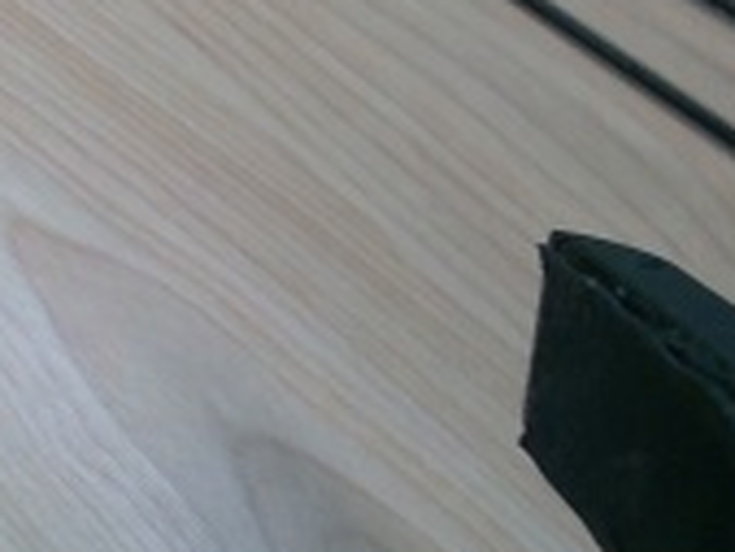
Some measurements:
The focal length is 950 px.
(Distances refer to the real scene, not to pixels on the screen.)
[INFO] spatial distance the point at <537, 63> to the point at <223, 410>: 10.3 cm.
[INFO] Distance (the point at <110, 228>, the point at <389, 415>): 5.8 cm.
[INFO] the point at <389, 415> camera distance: 15.7 cm.
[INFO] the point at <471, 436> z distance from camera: 15.8 cm.
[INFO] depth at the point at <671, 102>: 20.5 cm.
